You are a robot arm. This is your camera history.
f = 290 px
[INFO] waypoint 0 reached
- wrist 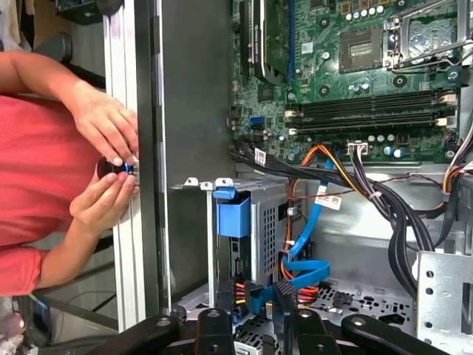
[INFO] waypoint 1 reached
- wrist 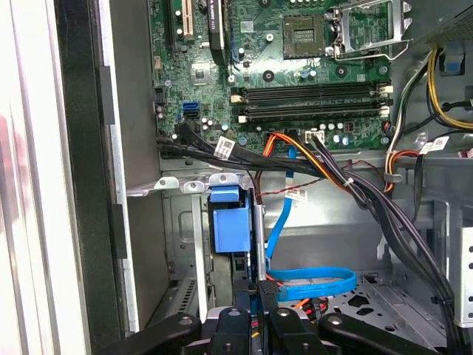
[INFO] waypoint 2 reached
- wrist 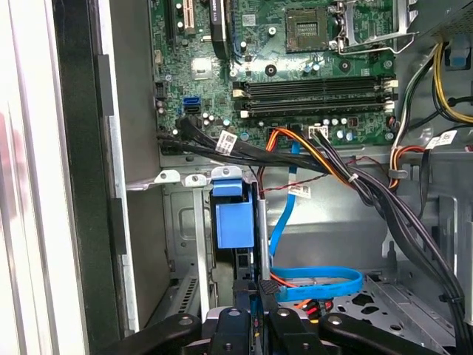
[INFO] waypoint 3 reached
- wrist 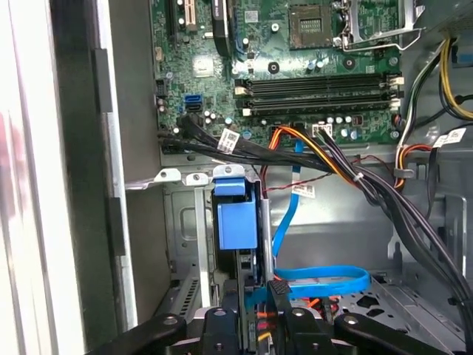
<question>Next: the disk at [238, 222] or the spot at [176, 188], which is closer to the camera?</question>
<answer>The disk at [238, 222].</answer>
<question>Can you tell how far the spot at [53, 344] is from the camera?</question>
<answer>347 mm.</answer>
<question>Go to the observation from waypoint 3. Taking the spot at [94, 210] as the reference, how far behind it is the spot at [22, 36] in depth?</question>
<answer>169 mm.</answer>
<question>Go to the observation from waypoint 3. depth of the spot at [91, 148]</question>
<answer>148 mm.</answer>
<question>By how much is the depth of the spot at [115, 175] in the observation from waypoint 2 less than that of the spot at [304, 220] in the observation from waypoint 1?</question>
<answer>175 mm.</answer>
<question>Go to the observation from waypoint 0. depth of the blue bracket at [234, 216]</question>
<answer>238 mm.</answer>
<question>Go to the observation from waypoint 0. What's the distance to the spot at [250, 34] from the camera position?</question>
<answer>372 mm.</answer>
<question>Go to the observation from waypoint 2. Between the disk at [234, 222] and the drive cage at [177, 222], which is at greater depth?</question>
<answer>The drive cage.</answer>
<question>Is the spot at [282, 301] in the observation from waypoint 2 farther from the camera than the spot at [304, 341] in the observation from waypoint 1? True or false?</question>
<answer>True.</answer>
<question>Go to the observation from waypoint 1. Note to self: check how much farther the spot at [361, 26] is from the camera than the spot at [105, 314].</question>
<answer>133 mm.</answer>
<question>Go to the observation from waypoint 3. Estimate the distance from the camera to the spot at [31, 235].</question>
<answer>337 mm.</answer>
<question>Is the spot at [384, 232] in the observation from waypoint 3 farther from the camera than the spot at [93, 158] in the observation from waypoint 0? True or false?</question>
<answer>False.</answer>
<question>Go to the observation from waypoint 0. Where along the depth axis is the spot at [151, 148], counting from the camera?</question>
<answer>259 mm.</answer>
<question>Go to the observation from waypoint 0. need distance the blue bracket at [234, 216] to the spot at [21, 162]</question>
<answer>564 mm.</answer>
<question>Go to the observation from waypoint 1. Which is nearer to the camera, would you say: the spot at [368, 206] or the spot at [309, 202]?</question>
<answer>The spot at [368, 206].</answer>
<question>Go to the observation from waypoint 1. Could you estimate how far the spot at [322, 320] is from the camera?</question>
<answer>110 mm.</answer>
